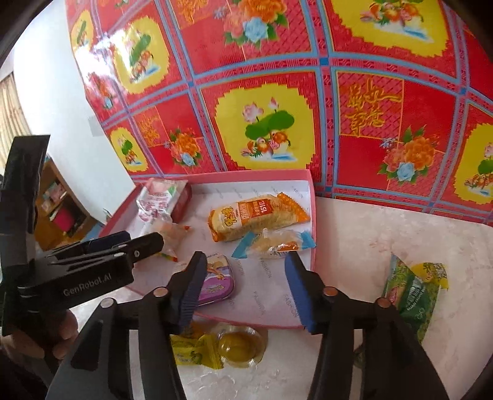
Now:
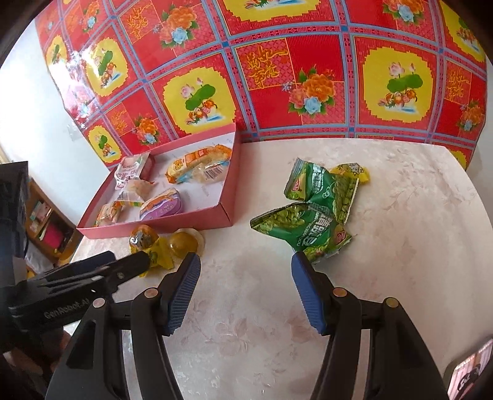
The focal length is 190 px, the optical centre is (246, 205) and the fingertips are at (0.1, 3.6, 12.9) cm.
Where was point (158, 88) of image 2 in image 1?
[210, 98]
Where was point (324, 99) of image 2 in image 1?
[419, 167]
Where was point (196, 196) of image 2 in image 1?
[253, 273]
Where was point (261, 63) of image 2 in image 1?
[365, 103]
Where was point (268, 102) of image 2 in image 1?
[359, 156]
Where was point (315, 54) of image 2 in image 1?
[429, 112]
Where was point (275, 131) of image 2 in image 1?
[353, 190]
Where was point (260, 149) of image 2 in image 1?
[334, 211]
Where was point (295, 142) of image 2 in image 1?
[376, 211]
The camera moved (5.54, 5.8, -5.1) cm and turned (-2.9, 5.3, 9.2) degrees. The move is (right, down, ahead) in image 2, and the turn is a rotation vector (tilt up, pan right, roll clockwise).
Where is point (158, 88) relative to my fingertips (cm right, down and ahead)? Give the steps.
Same point in image 1: (210, 98)
Lens distortion: too large to triangulate
Depth by eye ≈ 21.2 cm
Right of the camera ≈ -12.7 cm
Down from the camera ≈ -16.8 cm
Offset = (right, down, depth) − fingertips = (-12.7, -16.8, 21.2) − (0.1, 3.6, 12.9) = (-12.8, -20.4, 8.3) cm
Between the fingers? no
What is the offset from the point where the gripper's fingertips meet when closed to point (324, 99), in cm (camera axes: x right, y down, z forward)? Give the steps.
Same point in image 1: (419, 167)
Lens distortion: too large to triangulate
Depth by eye ≈ 18.6 cm
Right of the camera ≈ 9.2 cm
Down from the camera ≈ -12.7 cm
Offset = (right, down, depth) − fingertips = (9.2, -12.7, 18.6) − (0.1, 3.6, 12.9) = (9.1, -16.3, 5.7) cm
Between the fingers? no
